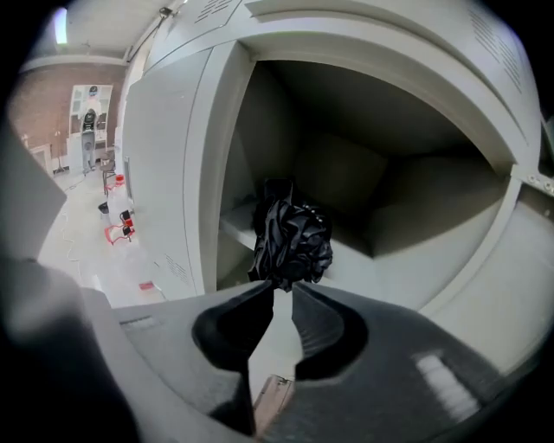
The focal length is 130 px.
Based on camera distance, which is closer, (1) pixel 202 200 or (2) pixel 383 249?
(1) pixel 202 200

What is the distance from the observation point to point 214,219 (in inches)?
5.57

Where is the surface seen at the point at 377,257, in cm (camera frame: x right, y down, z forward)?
(20.3, 7.7, 22.3)

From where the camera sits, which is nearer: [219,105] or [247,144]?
[219,105]

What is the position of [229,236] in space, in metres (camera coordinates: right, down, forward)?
(-0.086, 0.030, 0.224)

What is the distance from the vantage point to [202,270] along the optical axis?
0.168 metres

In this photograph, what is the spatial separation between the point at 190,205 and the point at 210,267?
0.337 ft

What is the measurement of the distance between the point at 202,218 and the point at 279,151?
251mm

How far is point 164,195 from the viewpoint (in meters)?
0.138

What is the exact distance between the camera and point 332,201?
43.8 cm

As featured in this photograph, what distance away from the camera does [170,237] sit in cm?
16.6

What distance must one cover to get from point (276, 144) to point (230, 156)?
14.5cm

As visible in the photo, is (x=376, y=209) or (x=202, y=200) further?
(x=376, y=209)

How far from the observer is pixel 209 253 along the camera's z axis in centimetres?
16.1

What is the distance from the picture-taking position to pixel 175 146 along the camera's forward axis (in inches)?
4.09

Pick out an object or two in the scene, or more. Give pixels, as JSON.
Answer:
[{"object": "black folded umbrella", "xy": [290, 242]}]

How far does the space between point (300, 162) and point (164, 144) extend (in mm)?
401

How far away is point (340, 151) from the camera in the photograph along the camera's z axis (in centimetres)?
37.8
